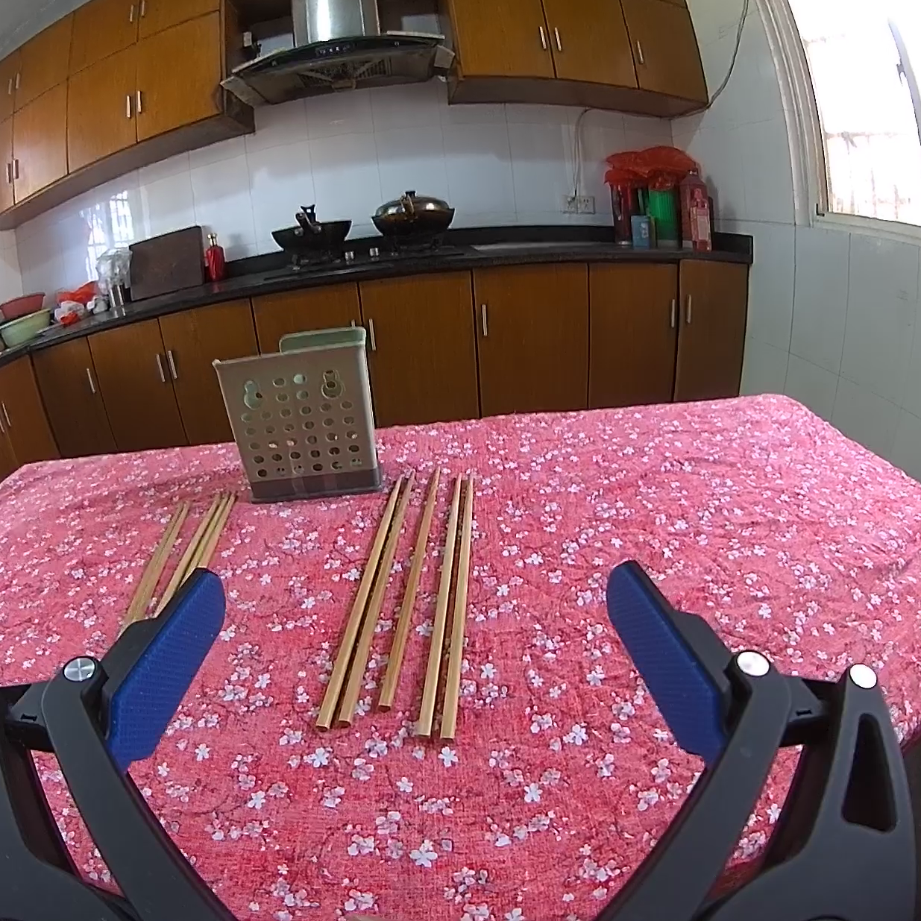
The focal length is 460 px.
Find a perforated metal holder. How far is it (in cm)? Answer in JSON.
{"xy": [299, 405], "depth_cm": 39.2}
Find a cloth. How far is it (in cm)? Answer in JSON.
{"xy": [751, 536], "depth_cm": 29.9}
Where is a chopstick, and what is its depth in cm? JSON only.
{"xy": [432, 492], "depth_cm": 41.3}
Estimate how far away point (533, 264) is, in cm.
146.2
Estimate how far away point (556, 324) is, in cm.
155.2
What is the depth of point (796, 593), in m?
0.229
